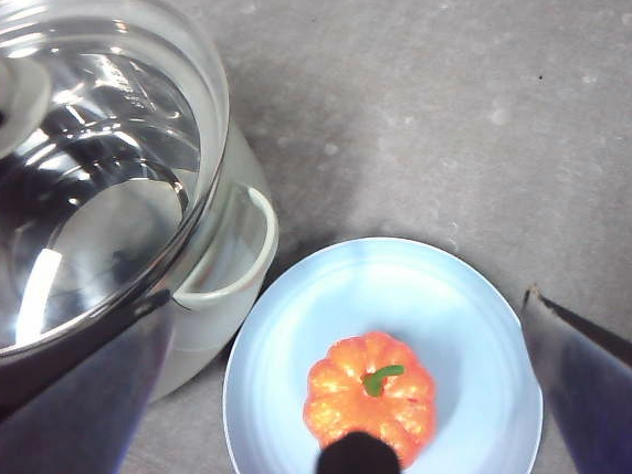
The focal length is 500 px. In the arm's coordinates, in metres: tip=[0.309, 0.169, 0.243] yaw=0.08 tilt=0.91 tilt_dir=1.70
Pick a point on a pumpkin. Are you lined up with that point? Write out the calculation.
Pumpkin: pixel (369, 399)
Spot straight below the gripper: (365, 408)
Error right in the picture ≈ 0.002 m
Error up in the picture ≈ 0.004 m
Picture right, in the arm's axes = (cos(yaw), sin(yaw)) = (cos(0.08), sin(0.08)) = (0.997, 0.080)
Picture up, in the arm's axes = (-sin(yaw), cos(yaw)) = (-0.080, 0.997)
Move = error right × picture right + error up × picture up = 0.002 × (0.997, 0.080) + 0.004 × (-0.080, 0.997) = (0.002, 0.004) m
Target = tip + move = (0.309, 0.169) + (0.002, 0.004) = (0.311, 0.173) m
Distance to move = √(0.002² + 0.004²) = 0.004 m
Lined up (within 0.02 m)? 0.004 < 0.02, so yes
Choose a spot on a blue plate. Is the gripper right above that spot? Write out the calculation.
Blue plate: pixel (474, 330)
Spot straight below the gripper: (365, 408)
Error right in the picture ≈ 0.075 m
Error up in the picture ≈ 0.056 m
Picture right, in the arm's axes = (cos(yaw), sin(yaw)) = (cos(0.08), sin(0.08)) = (0.997, 0.080)
Picture up, in the arm's axes = (-sin(yaw), cos(yaw)) = (-0.080, 0.997)
Move = error right × picture right + error up × picture up = 0.075 × (0.997, 0.080) + 0.056 × (-0.080, 0.997) = (0.070, 0.062) m
Target = tip + move = (0.309, 0.169) + (0.070, 0.062) = (0.379, 0.231) m
Distance to move = √(0.070² + 0.062²) = 0.094 m
Lined up (within 0.02 m)? 0.094 ≥ 0.02, so no
